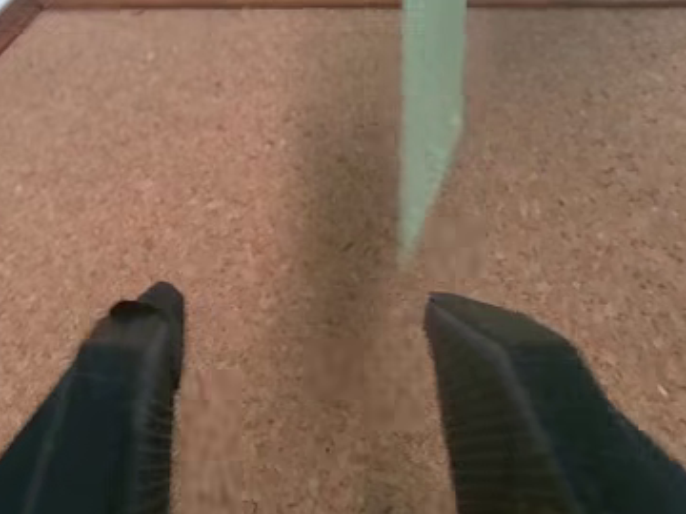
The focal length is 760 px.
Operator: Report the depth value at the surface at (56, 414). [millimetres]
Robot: 73 millimetres
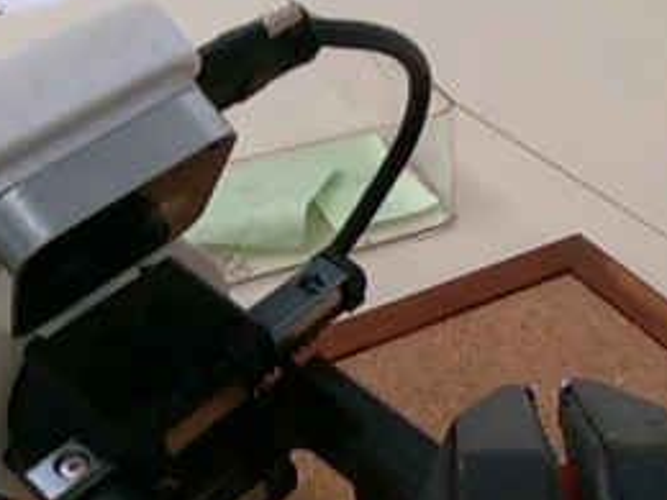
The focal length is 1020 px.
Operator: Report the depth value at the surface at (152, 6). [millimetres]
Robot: 161 millimetres
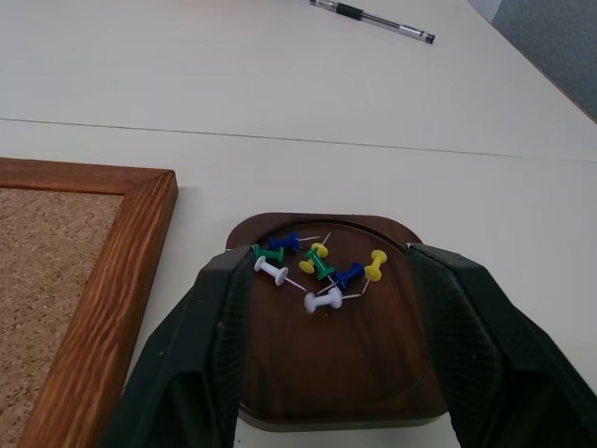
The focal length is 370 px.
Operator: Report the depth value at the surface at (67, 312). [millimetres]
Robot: 132 millimetres
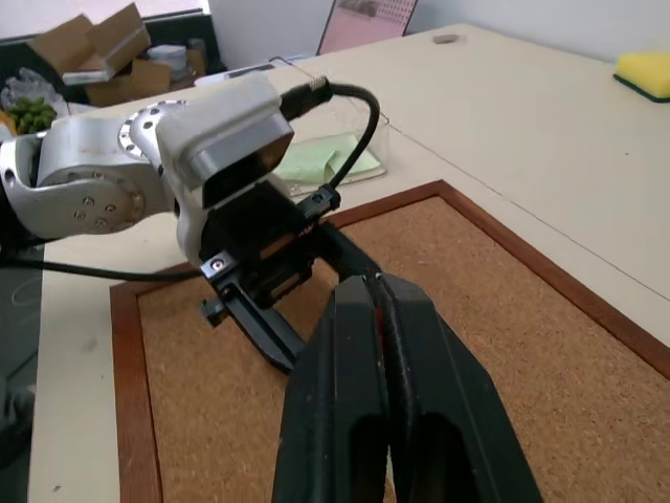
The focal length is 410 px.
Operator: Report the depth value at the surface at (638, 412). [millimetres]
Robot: 204 millimetres
